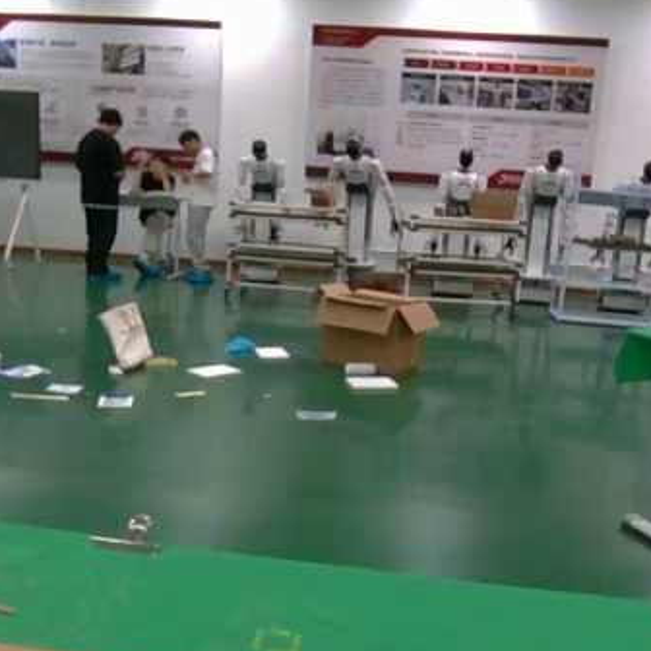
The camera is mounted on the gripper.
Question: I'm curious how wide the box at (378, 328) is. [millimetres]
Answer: around 405 millimetres

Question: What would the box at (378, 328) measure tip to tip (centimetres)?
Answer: around 64.0 centimetres

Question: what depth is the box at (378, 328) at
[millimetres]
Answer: around 4361 millimetres

